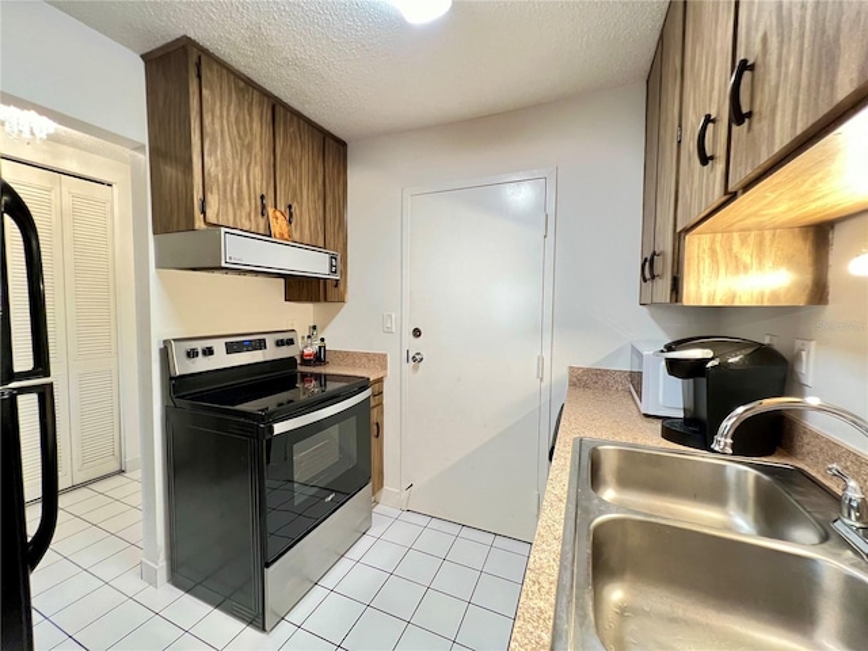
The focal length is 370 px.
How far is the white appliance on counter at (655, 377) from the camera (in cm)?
141.9
